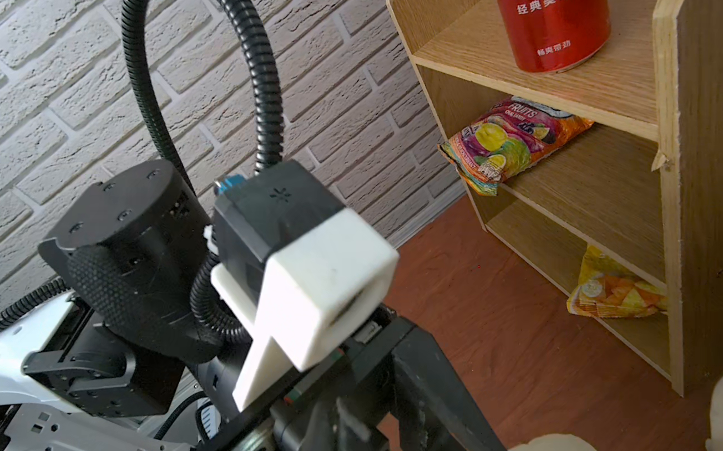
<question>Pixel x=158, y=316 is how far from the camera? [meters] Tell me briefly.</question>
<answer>Relative to the camera, pixel x=158, y=316 sits at a depth of 0.161 m.</answer>
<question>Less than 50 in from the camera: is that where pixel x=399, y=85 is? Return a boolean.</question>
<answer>true</answer>
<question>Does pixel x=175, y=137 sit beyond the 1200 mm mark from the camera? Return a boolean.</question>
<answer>false</answer>
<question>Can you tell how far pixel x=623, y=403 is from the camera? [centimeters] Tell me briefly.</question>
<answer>In this image, the depth of pixel x=623, y=403 is roughly 42.7 cm.</answer>
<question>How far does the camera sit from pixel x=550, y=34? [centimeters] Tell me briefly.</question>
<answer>The camera is separated from pixel x=550, y=34 by 27.0 cm.</answer>
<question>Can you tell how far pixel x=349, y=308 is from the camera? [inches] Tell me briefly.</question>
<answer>The estimated depth of pixel x=349, y=308 from the camera is 3.8 in.</answer>
